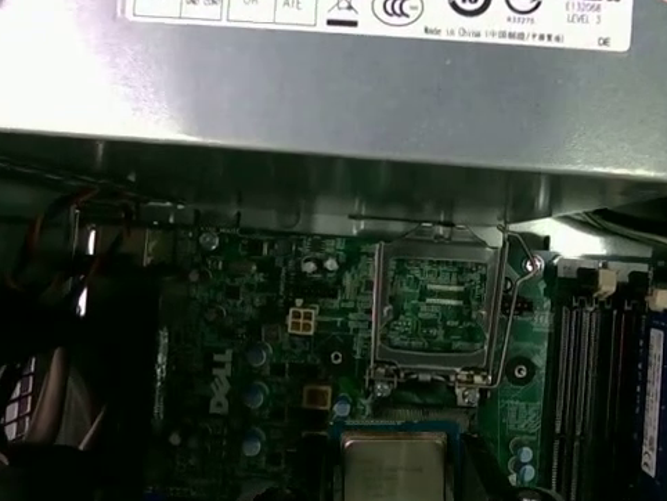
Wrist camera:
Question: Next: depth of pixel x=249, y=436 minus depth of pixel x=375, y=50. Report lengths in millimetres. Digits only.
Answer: 143

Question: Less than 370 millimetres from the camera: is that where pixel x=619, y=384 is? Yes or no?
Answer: Yes.

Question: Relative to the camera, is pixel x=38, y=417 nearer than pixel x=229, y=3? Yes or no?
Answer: No.

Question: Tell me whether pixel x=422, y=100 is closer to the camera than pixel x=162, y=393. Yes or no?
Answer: Yes.

